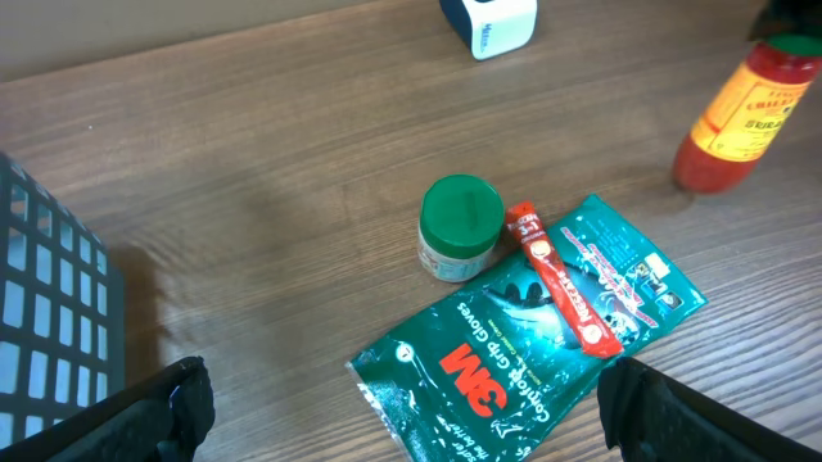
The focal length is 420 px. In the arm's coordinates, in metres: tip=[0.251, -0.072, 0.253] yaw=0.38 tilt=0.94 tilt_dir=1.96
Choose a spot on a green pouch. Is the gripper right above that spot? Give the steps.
Green pouch: pixel (475, 376)
Spot straight below the gripper: (412, 427)
Offset right in the image ≈ 0.050 m
Offset up in the image ≈ 0.038 m
Image right, in the arm's axes = (cos(yaw), sin(yaw)) = (cos(0.38), sin(0.38)) = (0.929, 0.371)
Image up, in the arm's axes = (-sin(yaw), cos(yaw)) = (-0.371, 0.929)
Move = offset right × image right + offset up × image up = 0.050 × (0.929, 0.371) + 0.038 × (-0.371, 0.929) = (0.032, 0.054) m
New position = tip + move = (0.251, -0.072) + (0.032, 0.054) = (0.283, -0.018) m
Length of the move = √(0.032² + 0.054²) = 0.063 m
Lined up (within 0.02 m)? 0.063 ≥ 0.02, so no
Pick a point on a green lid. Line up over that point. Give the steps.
Green lid: pixel (464, 212)
Spot straight below the gripper: (412, 427)
Offset right in the image ≈ 0.039 m
Offset up in the image ≈ 0.151 m
Image right, in the arm's axes = (cos(yaw), sin(yaw)) = (cos(0.38), sin(0.38)) = (0.929, 0.371)
Image up, in the arm's axes = (-sin(yaw), cos(yaw)) = (-0.371, 0.929)
Move = offset right × image right + offset up × image up = 0.039 × (0.929, 0.371) + 0.151 × (-0.371, 0.929) = (-0.020, 0.155) m
New position = tip + move = (0.251, -0.072) + (-0.020, 0.155) = (0.231, 0.083) m
Length of the move = √((-0.020)² + 0.155²) = 0.156 m
Lined up already (within 0.02 m)? 0.156 ≥ 0.02, so no
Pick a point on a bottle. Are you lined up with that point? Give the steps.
Bottle: pixel (723, 146)
Spot straight below the gripper: (412, 427)
Offset right in the image ≈ 0.264 m
Offset up in the image ≈ 0.216 m
Image right, in the arm's axes = (cos(yaw), sin(yaw)) = (cos(0.38), sin(0.38)) = (0.929, 0.371)
Image up, in the arm's axes = (-sin(yaw), cos(yaw)) = (-0.371, 0.929)
Move = offset right × image right + offset up × image up = 0.264 × (0.929, 0.371) + 0.216 × (-0.371, 0.929) = (0.165, 0.299) m
New position = tip + move = (0.251, -0.072) + (0.165, 0.299) = (0.416, 0.227) m
Length of the move = √(0.165² + 0.299²) = 0.342 m
Lined up (within 0.02 m)? 0.342 ≥ 0.02, so no
